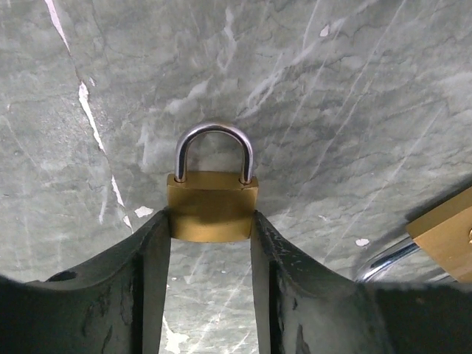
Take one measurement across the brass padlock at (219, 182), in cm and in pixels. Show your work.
Actual size ≈ 3.7 cm
Opposite edges: (167, 182), (257, 182)
Size in the image = 257 - 167 = 90 px
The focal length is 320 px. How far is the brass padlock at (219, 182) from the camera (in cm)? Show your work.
Distance from the camera = focal length · actual size / size in the image = 320 · 3.7 / 90 = 13.2 cm
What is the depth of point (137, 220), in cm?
15.3
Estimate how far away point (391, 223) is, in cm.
15.8
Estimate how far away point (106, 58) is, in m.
0.106
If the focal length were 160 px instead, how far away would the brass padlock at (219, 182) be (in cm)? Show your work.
Distance from the camera = focal length · actual size / size in the image = 160 · 3.7 / 90 = 6.6 cm
